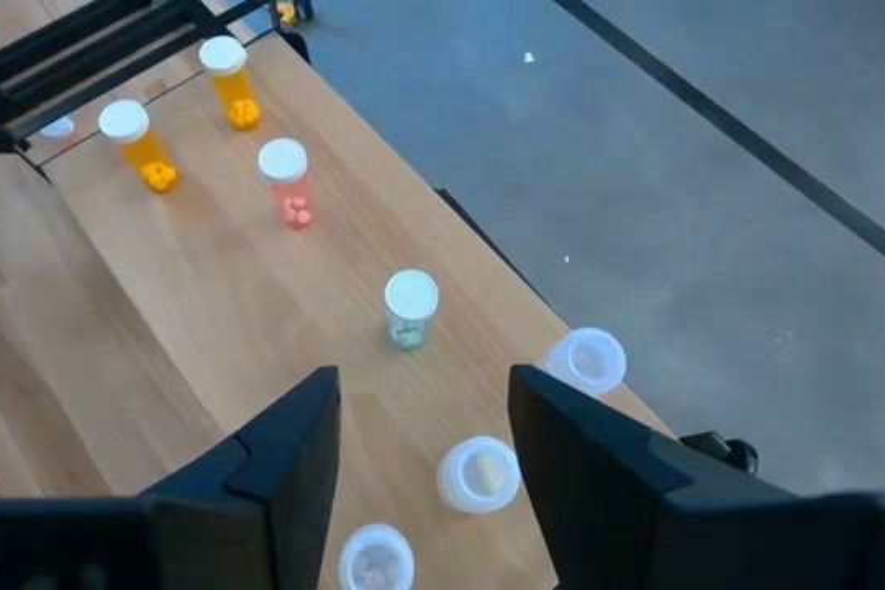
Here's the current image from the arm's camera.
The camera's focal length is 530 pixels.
What lateral correction lines the TCP up with the pink bottle @ (285, 181)?
Left by 2.5 inches.

How close are the fingertips to the green bottle @ (410, 308), distance-wise?
Roughly 5.9 inches.

What advance is still needed to bring the fingertips level with the pink bottle @ (285, 181)?
Roughly 7.8 inches.

which way in the cam pic up or down so the jaws face the pink bottle @ (285, 181)
Up.

